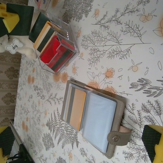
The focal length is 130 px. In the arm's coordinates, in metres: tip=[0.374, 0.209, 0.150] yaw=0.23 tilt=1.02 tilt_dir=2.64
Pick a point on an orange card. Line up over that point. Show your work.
Orange card: at (77, 108)
Where the gripper would land: (154, 116)
Error right in the image ≈ -0.149 m
Error up in the image ≈ 0.008 m
Image right, in the arm's axes = (cos(yaw), sin(yaw)) = (cos(0.23), sin(0.23)) = (0.974, 0.228)
Image up, in the arm's axes = (-sin(yaw), cos(yaw)) = (-0.228, 0.974)
Move = error right × image right + error up × image up = -0.149 × (0.974, 0.228) + 0.008 × (-0.228, 0.974) = (-0.147, -0.026) m
New position = tip + move = (0.374, 0.209) + (-0.147, -0.026) = (0.227, 0.183) m
Length of the move = √((-0.147)² + (-0.026)²) = 0.149 m
Already lined up (within 0.02 m)? 0.149 ≥ 0.02, so no
